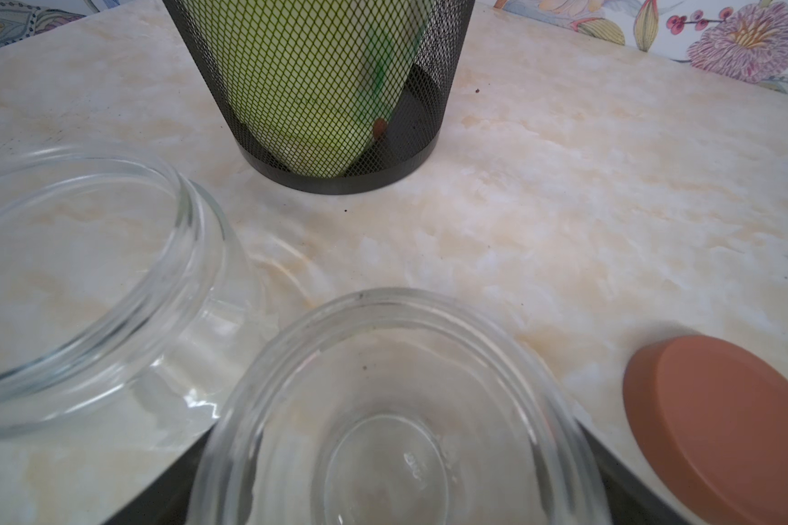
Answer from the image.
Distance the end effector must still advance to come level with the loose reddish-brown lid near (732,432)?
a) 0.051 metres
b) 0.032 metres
b)
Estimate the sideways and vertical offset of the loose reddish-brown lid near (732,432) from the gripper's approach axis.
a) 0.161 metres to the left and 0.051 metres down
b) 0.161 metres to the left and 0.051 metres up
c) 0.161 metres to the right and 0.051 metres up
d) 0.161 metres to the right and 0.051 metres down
d)
